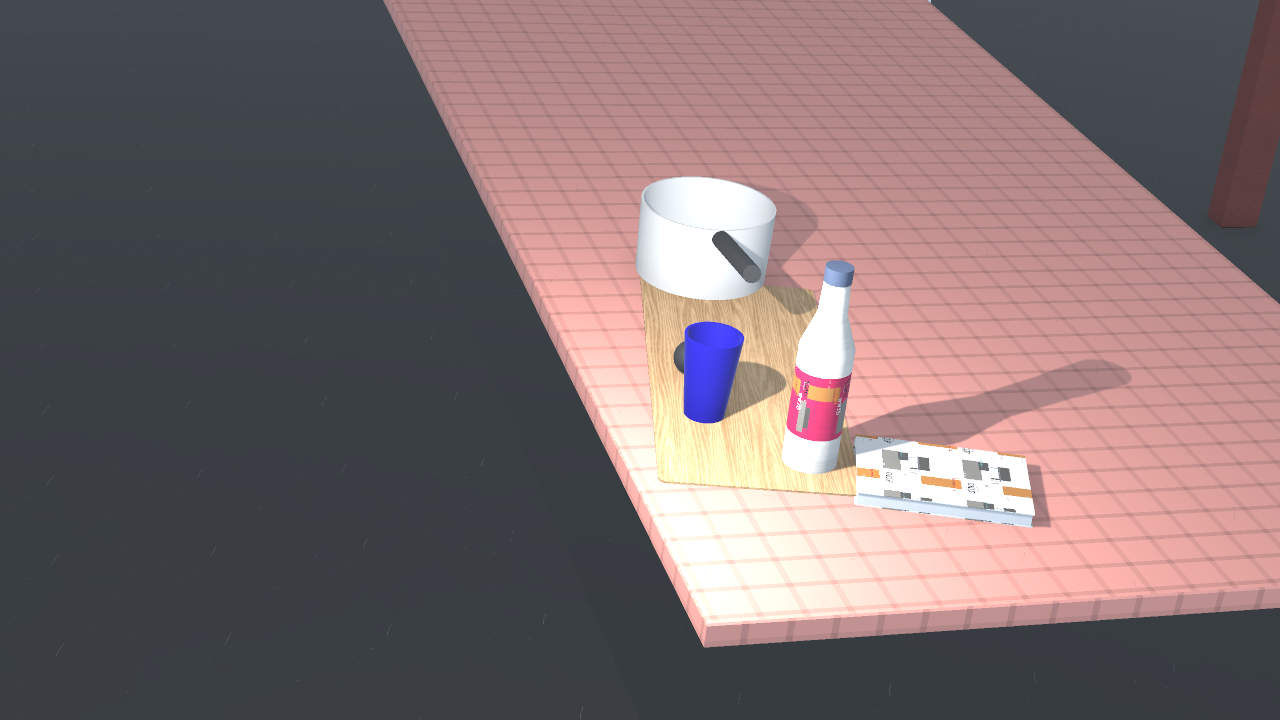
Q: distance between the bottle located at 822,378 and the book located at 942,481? roughly 0.6 feet
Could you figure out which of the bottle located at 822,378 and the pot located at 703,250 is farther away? the pot
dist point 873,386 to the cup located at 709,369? roughly 0.8 feet
